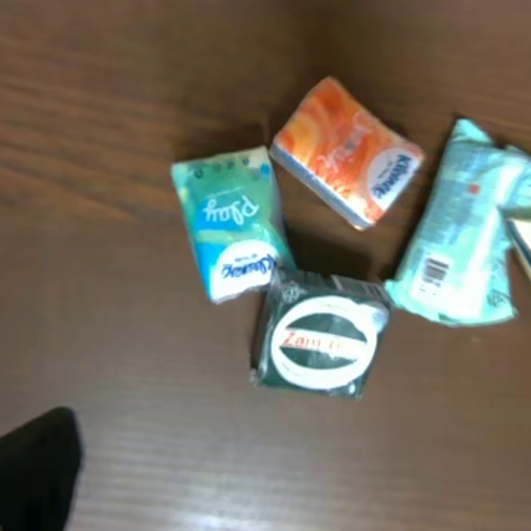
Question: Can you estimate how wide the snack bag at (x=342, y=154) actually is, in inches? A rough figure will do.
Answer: Measured across, the snack bag at (x=342, y=154) comes to 3 inches.

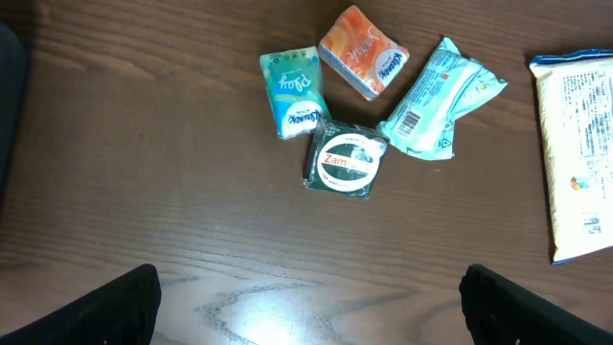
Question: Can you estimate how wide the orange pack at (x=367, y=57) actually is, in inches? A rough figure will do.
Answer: Measured across, the orange pack at (x=367, y=57) comes to 3 inches.

